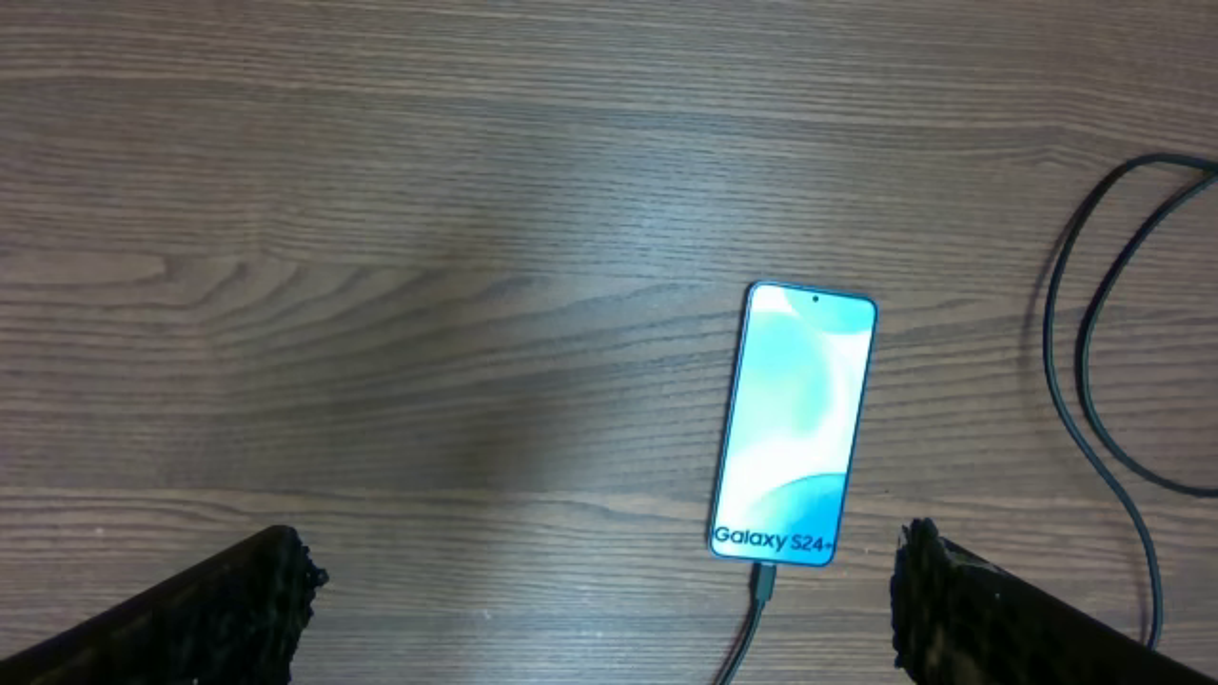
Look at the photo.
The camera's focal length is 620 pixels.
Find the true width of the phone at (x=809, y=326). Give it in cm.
7.5 centimetres.
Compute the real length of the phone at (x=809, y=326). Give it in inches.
6.2 inches.
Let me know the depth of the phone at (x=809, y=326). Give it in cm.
34.3 centimetres.
